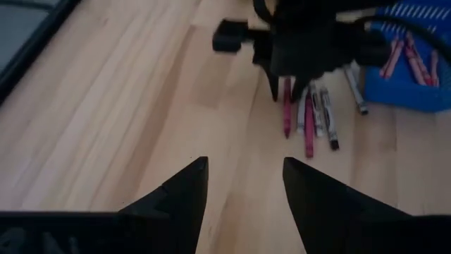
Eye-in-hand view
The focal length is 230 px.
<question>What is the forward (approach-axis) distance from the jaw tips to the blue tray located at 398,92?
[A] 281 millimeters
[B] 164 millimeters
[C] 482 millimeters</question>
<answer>[B]</answer>
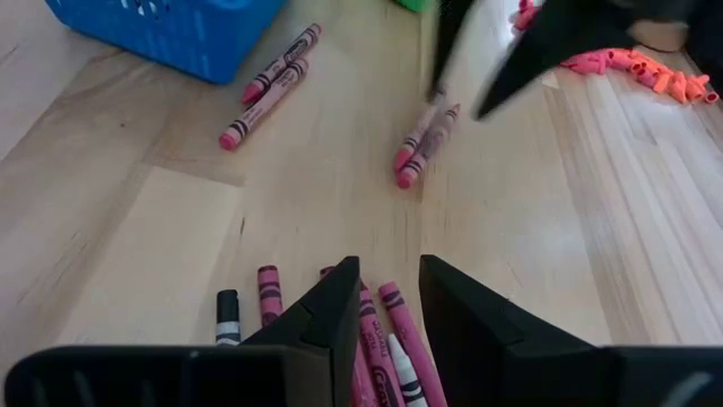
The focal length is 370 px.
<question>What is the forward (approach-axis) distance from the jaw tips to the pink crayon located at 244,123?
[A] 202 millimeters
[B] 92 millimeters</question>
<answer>[B]</answer>
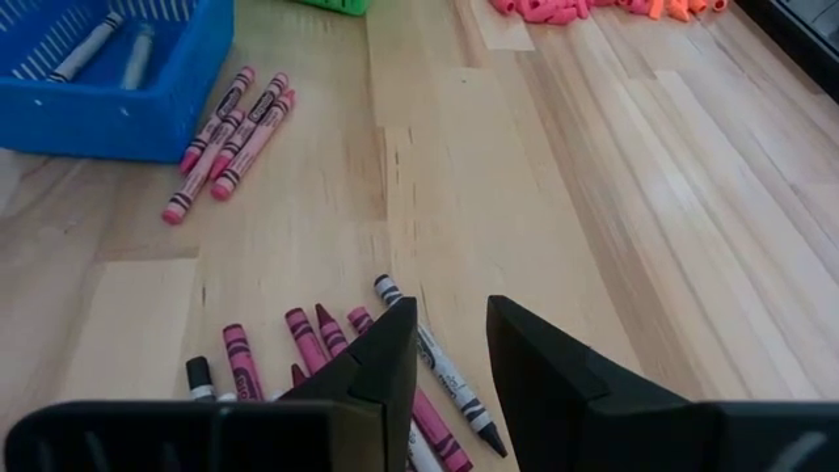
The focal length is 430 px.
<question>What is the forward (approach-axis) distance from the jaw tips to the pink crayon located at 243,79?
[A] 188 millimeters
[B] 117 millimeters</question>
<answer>[A]</answer>
